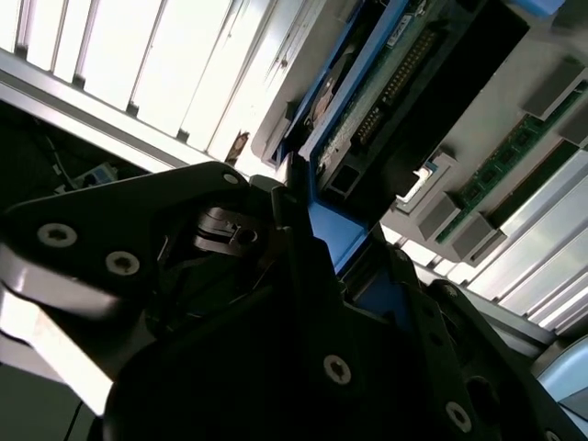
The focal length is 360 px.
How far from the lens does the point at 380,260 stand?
124mm

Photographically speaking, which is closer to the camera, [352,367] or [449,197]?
[352,367]

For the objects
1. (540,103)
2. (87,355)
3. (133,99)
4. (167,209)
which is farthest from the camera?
(133,99)

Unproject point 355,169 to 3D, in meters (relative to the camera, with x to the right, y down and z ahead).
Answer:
(0.020, -0.016, 0.118)

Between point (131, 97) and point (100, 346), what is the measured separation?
243 millimetres

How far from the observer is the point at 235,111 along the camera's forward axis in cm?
26.7

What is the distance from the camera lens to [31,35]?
243mm

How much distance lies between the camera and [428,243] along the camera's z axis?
279 mm

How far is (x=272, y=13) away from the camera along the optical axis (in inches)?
9.19

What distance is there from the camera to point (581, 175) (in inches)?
11.03

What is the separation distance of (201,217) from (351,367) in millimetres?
58

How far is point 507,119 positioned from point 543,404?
22.2 centimetres

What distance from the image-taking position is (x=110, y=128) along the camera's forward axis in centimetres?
27.5

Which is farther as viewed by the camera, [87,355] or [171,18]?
[171,18]

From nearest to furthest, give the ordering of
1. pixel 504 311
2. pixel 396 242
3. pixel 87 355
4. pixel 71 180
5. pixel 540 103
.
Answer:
pixel 87 355, pixel 540 103, pixel 396 242, pixel 504 311, pixel 71 180

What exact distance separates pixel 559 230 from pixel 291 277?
0.318 metres

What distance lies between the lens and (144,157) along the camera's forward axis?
11.18 inches

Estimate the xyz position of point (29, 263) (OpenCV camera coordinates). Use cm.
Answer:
(-4.4, 0.7, 6.0)

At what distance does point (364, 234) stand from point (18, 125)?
1379 millimetres

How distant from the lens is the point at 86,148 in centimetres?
117.0

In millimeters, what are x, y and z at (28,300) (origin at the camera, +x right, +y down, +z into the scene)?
(-46, 14, 63)

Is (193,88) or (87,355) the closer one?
(87,355)

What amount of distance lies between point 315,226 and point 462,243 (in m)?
0.215
